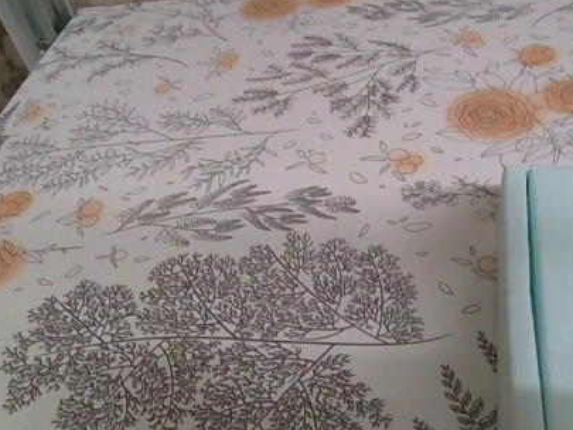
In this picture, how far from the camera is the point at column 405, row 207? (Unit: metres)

0.229 metres

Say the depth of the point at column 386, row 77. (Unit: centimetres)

29.9 centimetres

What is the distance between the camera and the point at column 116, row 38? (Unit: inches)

15.0 inches

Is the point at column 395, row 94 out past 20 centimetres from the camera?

yes

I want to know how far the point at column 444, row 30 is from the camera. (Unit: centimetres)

32.4 centimetres

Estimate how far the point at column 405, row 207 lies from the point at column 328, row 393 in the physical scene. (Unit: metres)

0.089 metres

